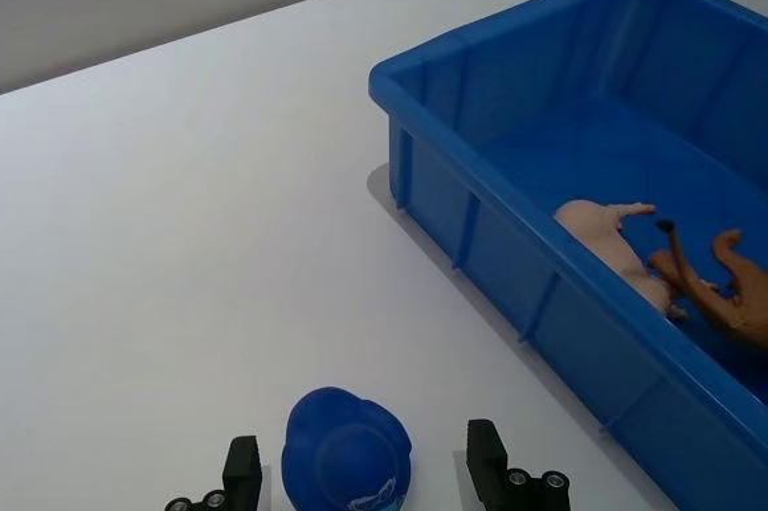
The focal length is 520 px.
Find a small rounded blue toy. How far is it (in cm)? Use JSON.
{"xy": [344, 469], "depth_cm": 16.0}
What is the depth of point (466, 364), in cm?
22.1
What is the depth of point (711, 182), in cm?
27.0
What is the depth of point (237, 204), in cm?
28.0
